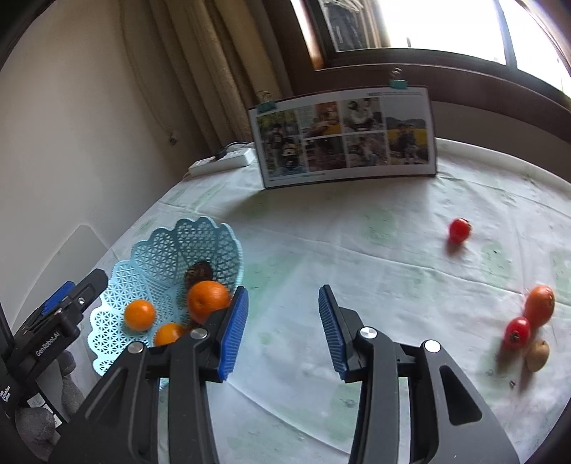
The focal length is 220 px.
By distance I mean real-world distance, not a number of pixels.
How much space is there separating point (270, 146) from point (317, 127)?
0.083 m

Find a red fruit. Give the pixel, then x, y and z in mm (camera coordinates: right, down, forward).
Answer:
(459, 230), at (186, -6, 178)

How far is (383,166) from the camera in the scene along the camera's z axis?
0.988ft

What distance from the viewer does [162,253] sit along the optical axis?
0.880 feet

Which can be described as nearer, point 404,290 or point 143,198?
point 404,290

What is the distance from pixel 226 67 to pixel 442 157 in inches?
27.22

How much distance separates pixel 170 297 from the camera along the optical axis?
24.3cm

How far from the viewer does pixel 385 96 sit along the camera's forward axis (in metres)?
0.250

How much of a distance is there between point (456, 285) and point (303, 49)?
794 mm

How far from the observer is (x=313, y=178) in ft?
1.129

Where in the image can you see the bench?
(356, 250)

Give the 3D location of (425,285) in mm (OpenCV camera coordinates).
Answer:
(131, 46, 169)

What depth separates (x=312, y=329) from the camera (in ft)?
0.572

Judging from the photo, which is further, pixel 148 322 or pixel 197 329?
pixel 148 322

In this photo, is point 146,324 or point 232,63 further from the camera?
point 232,63

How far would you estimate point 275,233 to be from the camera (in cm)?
28.2

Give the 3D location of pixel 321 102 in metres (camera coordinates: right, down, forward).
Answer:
(0.056, -0.200, 0.284)

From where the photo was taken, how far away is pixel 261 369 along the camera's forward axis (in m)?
0.159

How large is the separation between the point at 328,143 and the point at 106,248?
81.4cm
